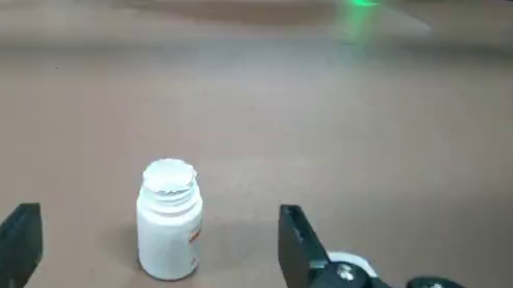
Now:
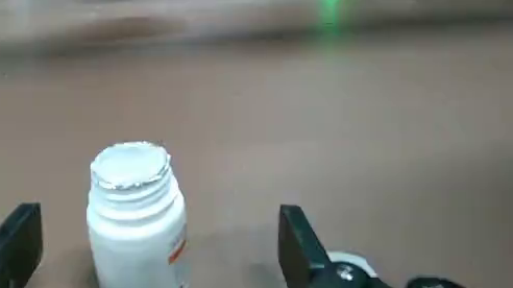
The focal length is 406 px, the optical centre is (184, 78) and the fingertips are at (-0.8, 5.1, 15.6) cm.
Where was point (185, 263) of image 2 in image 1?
[199, 243]
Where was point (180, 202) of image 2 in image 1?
[200, 205]
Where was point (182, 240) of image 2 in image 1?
[199, 229]
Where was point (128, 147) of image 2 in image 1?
[168, 162]
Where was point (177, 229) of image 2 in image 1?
[196, 222]
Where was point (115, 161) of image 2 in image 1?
[159, 172]
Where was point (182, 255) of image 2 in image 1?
[198, 238]
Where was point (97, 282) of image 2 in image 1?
[137, 248]
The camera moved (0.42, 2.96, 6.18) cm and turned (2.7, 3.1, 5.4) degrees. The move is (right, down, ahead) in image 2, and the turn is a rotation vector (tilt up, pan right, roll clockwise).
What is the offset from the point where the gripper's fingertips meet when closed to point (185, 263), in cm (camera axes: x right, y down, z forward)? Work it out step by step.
Match in image 1: (199, 243)
Lens distortion: small
Corrected for the turn = (199, 243) rotated by (-2.7, -3.1, -5.4) degrees = (194, 264)
Shift in x = 194 - 185 = 9 px, too small to triangulate
Depth ≈ 14.5 cm
Right of the camera = (x - centre x) * depth / focal length = (185 - 184) * 14.5 / 406 = 0.0 cm
Down from the camera = (y - centre y) * depth / focal length = (263 - 78) * 14.5 / 406 = 6.6 cm
From the fingertips = (right, down, depth) - fingertips = (0.0, 6.6, 14.5) - (-0.8, 5.1, 15.6) = (0.8, 1.5, -1.1) cm
If I closed now, would that point be between the fingertips? maybe
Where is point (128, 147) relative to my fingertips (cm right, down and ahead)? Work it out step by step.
Match in image 1: (168, 162)
Lens distortion: small
Corrected for the turn = (168, 162) rotated by (-2.7, -3.1, -5.4) degrees = (155, 185)
Shift in y = 185 - 147 = 38 px
Pixels from centre = 185 - 78 = 107 px
Depth = (focal length * move down - pixels from centre * move ahead) / shift = (406 * 2.96 - 107 * 6.18) / 38 = (1201.76 - 661.26) / 38 = 540.5 / 38 = 14.2 cm
Right of the camera = (x - centre x) * depth / focal length = (128 - 184) * 14.2 / 406 = -2.0 cm
Down from the camera = (y - centre y) * depth / focal length = (147 - 78) * 14.2 / 406 = 2.4 cm
From the fingertips = (right, down, depth) - fingertips = (-2.0, 2.4, 14.2) - (-0.8, 5.1, 15.6) = (-1.2, -2.7, -1.4) cm
If I closed now, would that point be between the fingertips? no
